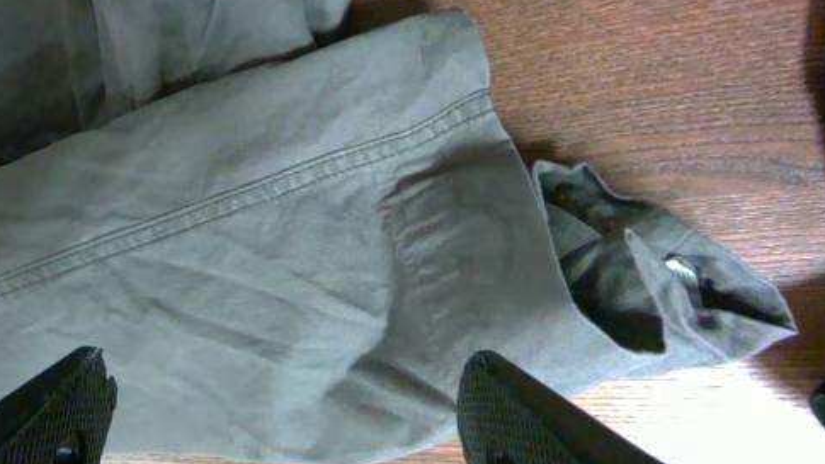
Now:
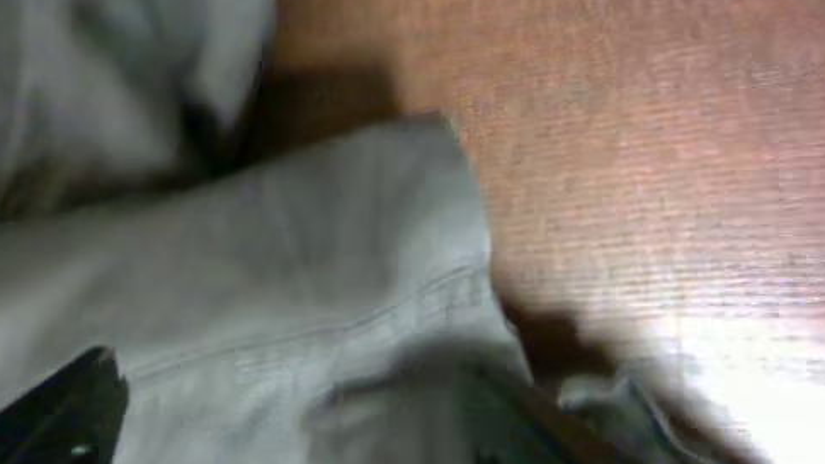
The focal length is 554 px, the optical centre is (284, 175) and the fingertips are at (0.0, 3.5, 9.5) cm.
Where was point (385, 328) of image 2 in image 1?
[429, 134]
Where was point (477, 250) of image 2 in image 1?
[485, 77]
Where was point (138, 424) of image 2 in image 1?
[277, 204]
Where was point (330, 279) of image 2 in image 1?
[395, 100]
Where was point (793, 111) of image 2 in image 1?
out of view
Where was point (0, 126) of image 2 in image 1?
[198, 27]
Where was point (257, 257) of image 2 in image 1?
[352, 89]
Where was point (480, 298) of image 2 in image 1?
[486, 109]
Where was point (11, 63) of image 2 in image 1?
out of view
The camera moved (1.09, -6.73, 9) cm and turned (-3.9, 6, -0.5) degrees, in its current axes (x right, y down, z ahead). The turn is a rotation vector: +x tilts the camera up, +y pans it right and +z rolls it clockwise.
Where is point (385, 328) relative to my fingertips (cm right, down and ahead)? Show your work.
Match in image 1: (429, 134)
Lens distortion: small
Corrected for the turn = (429, 134) rotated by (3.9, -6, 0.5) degrees = (370, 98)
Parallax in y = 98 - 328 = -230 px
Pixels from centre = 98 - 175 = -77 px
Depth = (focal length * move down - pixels from centre * move ahead) / parallax = (554 * (-6.73) - (-77) * 9) / (-230) = (-3728.42 - (-693)) / (-230) = -3035.42 / (-230) = 13.2 cm
Right of the camera = (x - centre x) * depth / focal length = (385 - 284) * 13.2 / 554 = 2.4 cm
Down from the camera = (y - centre y) * depth / focal length = (328 - 175) * 13.2 / 554 = 3.6 cm
From the fingertips = (right, down, depth) - fingertips = (2.4, 3.6, 13.2) - (0.0, 3.5, 9.5) = (2.4, 0.1, 3.7) cm
If I closed now, would that point be between the fingertips? no
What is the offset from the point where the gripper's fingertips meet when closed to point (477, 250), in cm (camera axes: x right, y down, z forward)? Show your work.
Match in image 1: (485, 77)
Lens distortion: small
Corrected for the turn = (485, 77) rotated by (3.9, -6, 0.5) degrees = (425, 43)
Parallax in y = 43 - 250 = -207 px
Pixels from centre = 43 - 175 = -132 px
Depth = (focal length * move down - pixels from centre * move ahead) / parallax = (554 * (-6.73) - (-132) * 9) / (-207) = (-3728.42 - (-1188)) / (-207) = -2540.42 / (-207) = 12.3 cm
Right of the camera = (x - centre x) * depth / focal length = (477 - 284) * 12.3 / 554 = 4.3 cm
Down from the camera = (y - centre y) * depth / focal length = (250 - 175) * 12.3 / 554 = 1.7 cm
From the fingertips = (right, down, depth) - fingertips = (4.3, 1.7, 12.3) - (0.0, 3.5, 9.5) = (4.3, -1.8, 2.8) cm
If I closed now, would that point be between the fingertips? no
